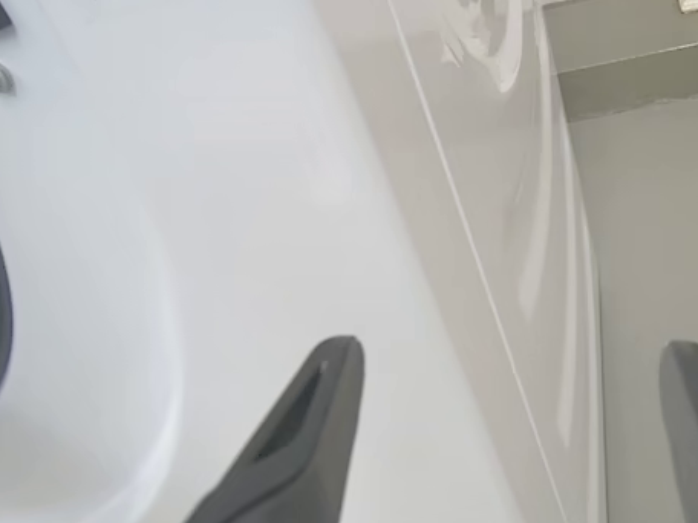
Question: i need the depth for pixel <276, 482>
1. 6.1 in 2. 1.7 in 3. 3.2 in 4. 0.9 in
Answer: 3.

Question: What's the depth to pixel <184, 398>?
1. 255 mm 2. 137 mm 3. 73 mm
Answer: 1.

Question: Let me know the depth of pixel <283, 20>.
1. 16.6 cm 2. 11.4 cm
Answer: 1.

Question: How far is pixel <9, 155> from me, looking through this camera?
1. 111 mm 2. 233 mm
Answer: 2.

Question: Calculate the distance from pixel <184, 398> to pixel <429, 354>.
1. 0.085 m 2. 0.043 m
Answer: 1.

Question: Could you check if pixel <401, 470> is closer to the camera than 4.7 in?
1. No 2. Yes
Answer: 1.

